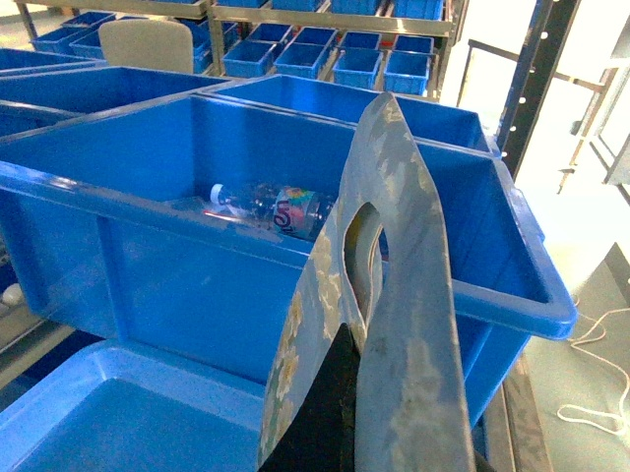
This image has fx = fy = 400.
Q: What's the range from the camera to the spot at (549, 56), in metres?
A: It's roughly 0.595 metres from the lens.
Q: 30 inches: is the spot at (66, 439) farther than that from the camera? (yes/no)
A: No
